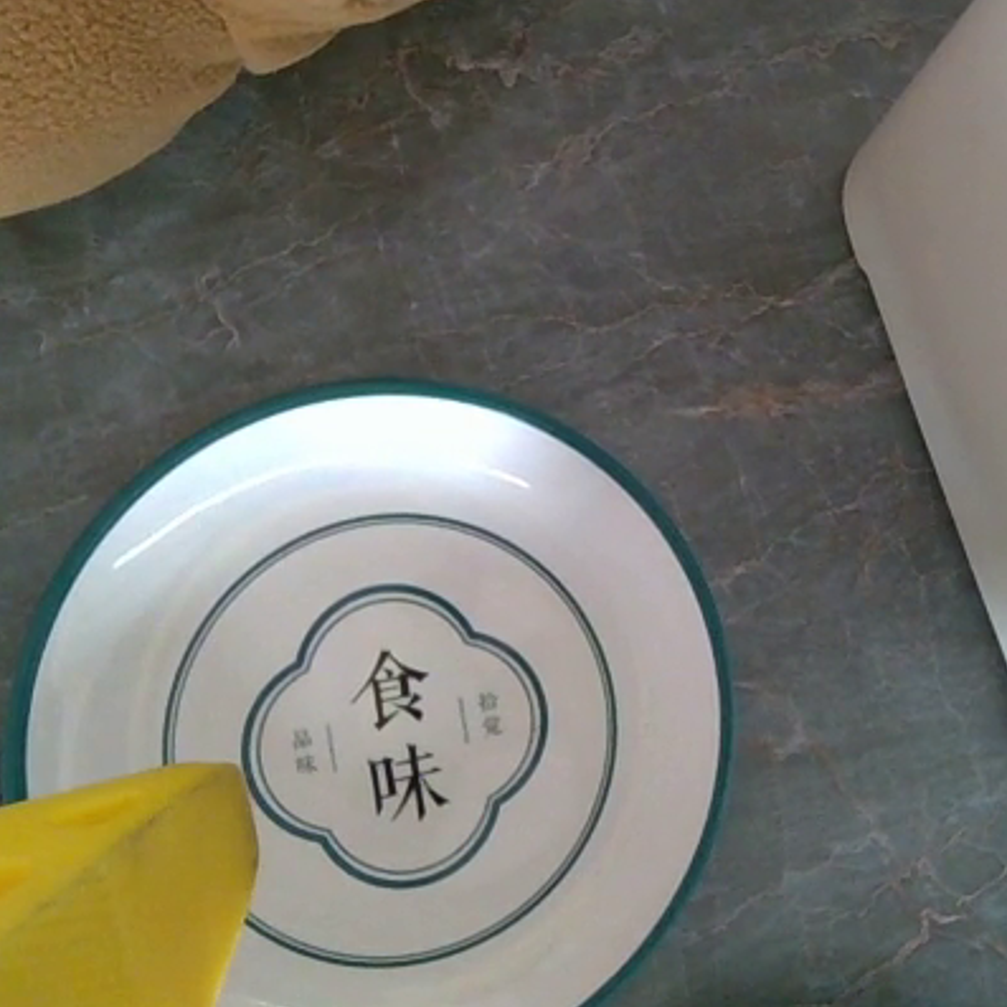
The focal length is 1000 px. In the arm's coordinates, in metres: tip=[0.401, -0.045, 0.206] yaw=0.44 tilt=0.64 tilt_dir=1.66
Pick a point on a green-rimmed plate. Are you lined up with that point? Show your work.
Green-rimmed plate: at (371, 703)
Going straight down, the gripper lands at: (504, 674)
Offset right in the image ≈ -0.035 m
Offset up in the image ≈ -0.007 m
Image right, in the arm's axes = (cos(yaw), sin(yaw)) = (cos(0.44), sin(0.44)) = (0.905, 0.426)
Image up, in the arm's axes = (-sin(yaw), cos(yaw)) = (-0.426, 0.905)
Move = offset right * image right + offset up * image up = -0.035 * (0.905, 0.426) + (-0.007) * (-0.426, 0.905) = (-0.029, -0.021) m
New position = tip + move = (0.401, -0.045) + (-0.029, -0.021) = (0.372, -0.066) m
Length of the move = sqrt((-0.029)^2 + (-0.021)^2) = 0.036 m
Lined up (within 0.02 m)? 0.036 >= 0.02, so no
